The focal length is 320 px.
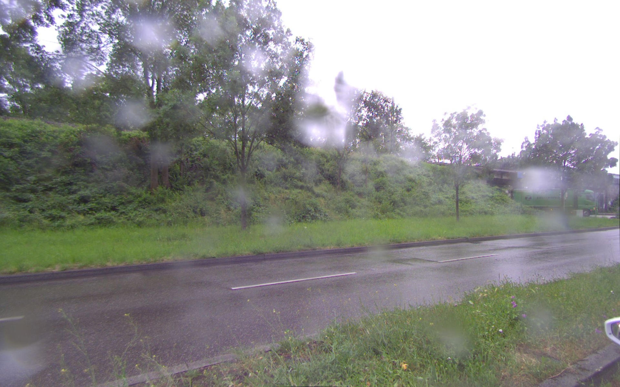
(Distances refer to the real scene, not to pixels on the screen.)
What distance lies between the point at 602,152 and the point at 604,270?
28.2 meters

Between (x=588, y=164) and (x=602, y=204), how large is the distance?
173ft

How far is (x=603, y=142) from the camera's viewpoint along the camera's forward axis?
86.3 ft

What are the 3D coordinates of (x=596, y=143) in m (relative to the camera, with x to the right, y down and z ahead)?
(24.07, -4.29, 26.95)

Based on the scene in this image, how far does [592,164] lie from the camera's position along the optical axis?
85.9 feet

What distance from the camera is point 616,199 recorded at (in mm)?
67962

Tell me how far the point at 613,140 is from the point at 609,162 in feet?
7.13

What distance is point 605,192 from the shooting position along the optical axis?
6786 centimetres

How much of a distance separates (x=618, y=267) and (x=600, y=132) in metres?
27.7

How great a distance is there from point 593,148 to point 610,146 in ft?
5.41

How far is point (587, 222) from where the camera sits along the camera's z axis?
22.7 m

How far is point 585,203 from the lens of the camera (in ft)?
144

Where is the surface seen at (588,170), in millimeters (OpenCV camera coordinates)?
(22411, -2017, 25776)

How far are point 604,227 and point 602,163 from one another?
565 cm

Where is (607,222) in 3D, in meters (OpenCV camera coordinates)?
(22.52, 1.97, 24.22)

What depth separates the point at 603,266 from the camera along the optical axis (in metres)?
6.40

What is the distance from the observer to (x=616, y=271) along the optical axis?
5.52m

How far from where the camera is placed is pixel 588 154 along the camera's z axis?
29724 mm
